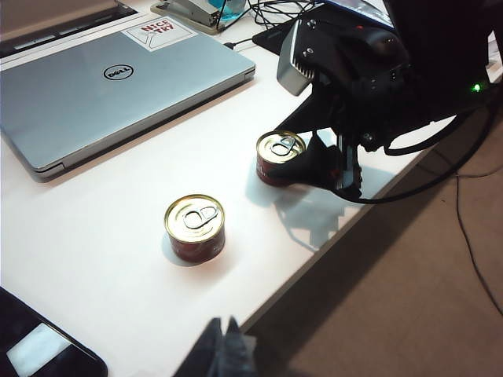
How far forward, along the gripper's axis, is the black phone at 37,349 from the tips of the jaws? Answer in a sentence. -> Only counting the approach direction, the black phone at 37,349 is forward of the fingertip plane by 11.0 cm.
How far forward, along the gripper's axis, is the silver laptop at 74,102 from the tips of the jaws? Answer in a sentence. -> Only counting the approach direction, the silver laptop at 74,102 is forward of the fingertip plane by 38.1 cm.
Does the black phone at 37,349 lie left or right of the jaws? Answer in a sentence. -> The black phone at 37,349 is positioned to the gripper's left.
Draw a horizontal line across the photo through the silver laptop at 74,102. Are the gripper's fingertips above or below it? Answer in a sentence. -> The gripper's fingertips appear below the silver laptop at 74,102 in the photo.
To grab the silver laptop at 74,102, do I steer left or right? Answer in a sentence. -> From the hand's current position, the silver laptop at 74,102 is to the left.
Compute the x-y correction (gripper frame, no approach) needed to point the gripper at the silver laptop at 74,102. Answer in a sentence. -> Aligning the claw with the silver laptop at 74,102 in the tool frame takes 22.6 cm to the left and 4.3 cm down.
